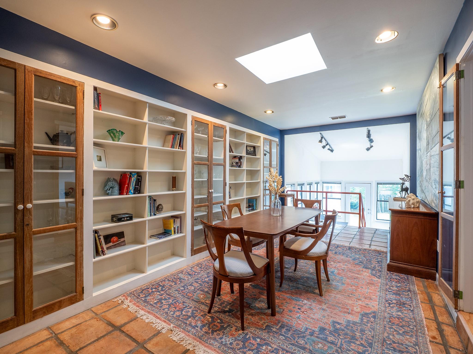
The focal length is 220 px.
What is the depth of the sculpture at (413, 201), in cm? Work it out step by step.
Edge pixels: (405, 201), (420, 201)
Actual span ~ 21.6 cm
Apparent span = 420 - 405 = 15 px
Depth = focal length * actual span / apparent span = 220 * 21.6 / 15 = 316.8 cm
